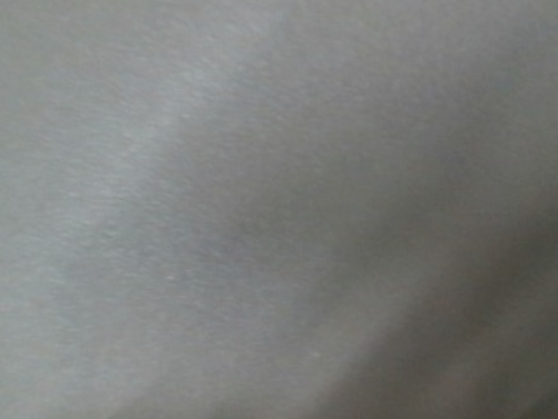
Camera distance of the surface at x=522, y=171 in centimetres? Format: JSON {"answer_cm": 14.1}
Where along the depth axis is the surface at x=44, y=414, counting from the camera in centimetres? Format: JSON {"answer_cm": 15.1}
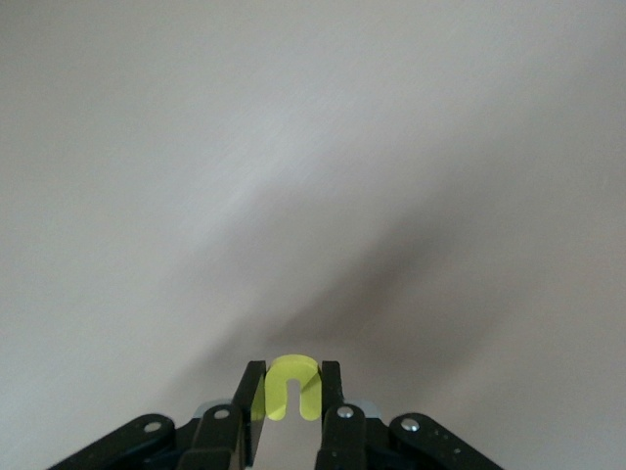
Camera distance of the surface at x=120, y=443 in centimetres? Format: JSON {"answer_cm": 10.2}
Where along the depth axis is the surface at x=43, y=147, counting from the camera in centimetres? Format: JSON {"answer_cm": 20.7}
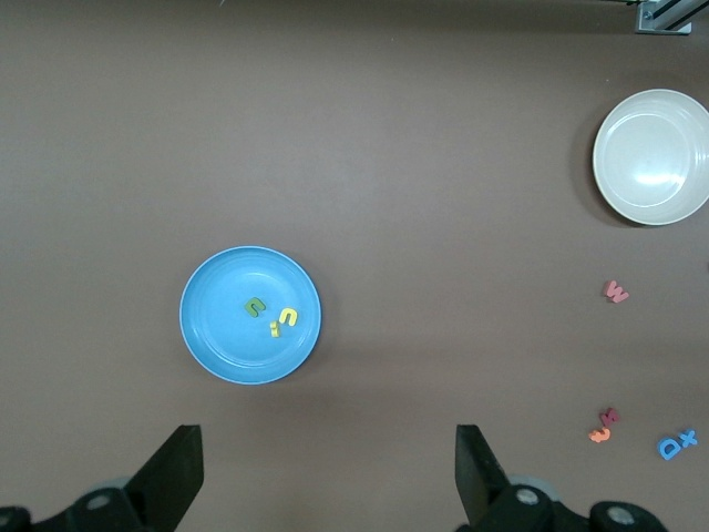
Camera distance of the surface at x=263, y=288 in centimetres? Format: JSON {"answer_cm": 62.1}
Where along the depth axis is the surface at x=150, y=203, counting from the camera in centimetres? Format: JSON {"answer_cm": 61.3}
